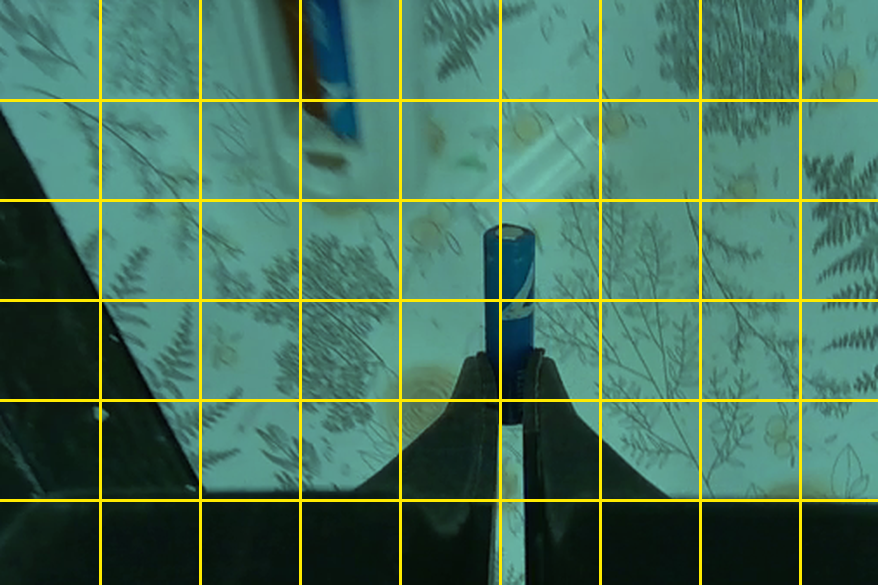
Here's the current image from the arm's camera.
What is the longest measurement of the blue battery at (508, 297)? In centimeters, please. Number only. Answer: 4
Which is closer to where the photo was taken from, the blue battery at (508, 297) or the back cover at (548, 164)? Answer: blue battery
